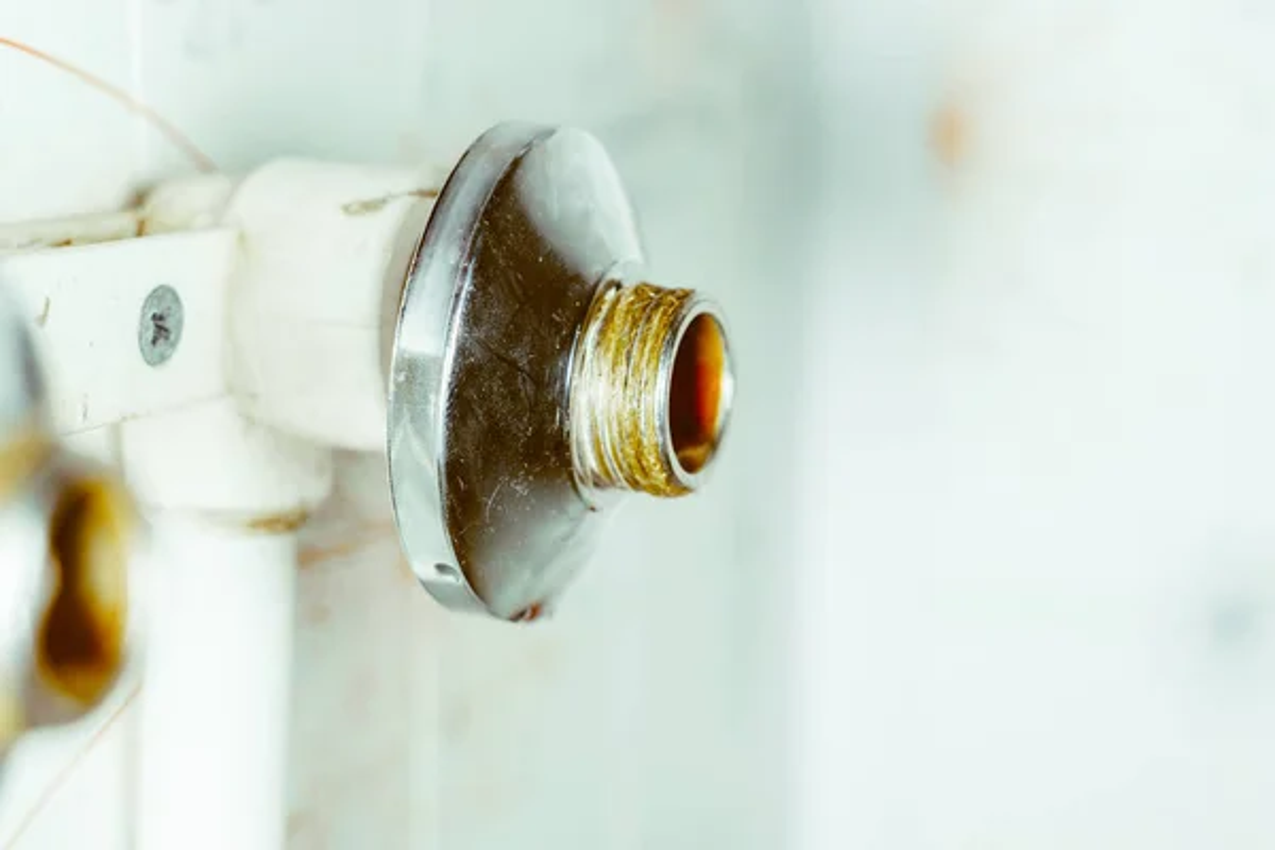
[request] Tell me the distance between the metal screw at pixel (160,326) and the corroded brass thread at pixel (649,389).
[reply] 5.9 centimeters
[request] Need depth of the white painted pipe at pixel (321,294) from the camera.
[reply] 24.9 centimeters
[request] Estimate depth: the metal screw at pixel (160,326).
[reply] 23.9 centimeters
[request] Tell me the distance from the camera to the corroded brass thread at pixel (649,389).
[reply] 25.6 centimeters
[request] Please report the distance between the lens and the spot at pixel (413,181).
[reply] 25.5 centimeters
